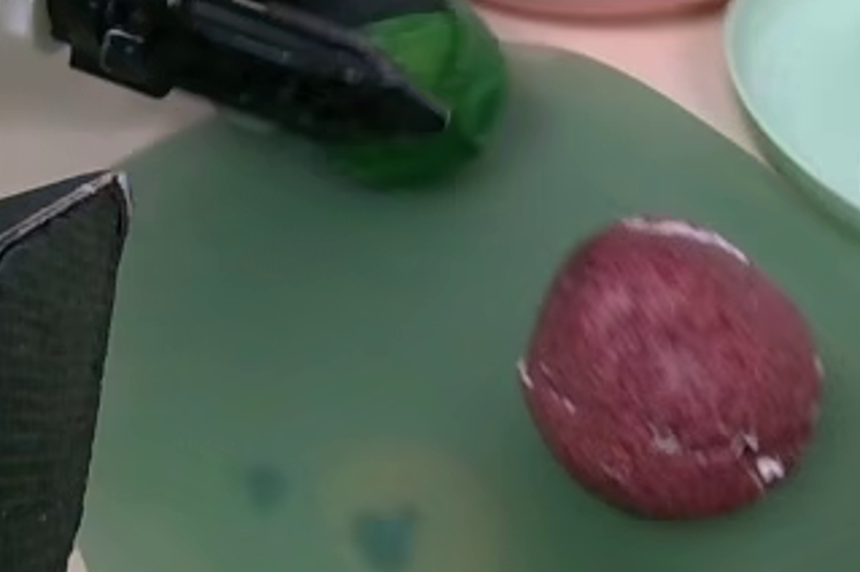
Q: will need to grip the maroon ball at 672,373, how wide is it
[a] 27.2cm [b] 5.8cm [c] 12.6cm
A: [b] 5.8cm
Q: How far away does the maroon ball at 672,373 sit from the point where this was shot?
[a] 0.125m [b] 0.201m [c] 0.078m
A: [b] 0.201m
